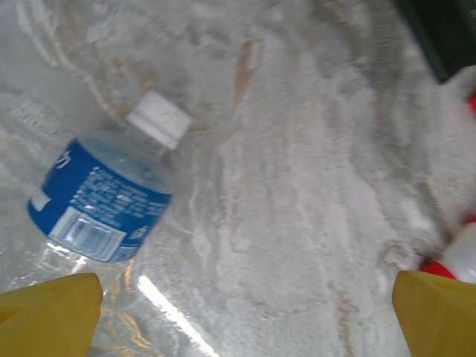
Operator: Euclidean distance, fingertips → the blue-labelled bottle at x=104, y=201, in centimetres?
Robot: 8.5 centimetres
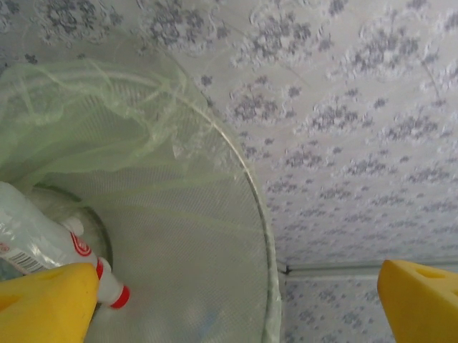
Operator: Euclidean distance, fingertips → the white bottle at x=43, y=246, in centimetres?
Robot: 23.5 centimetres
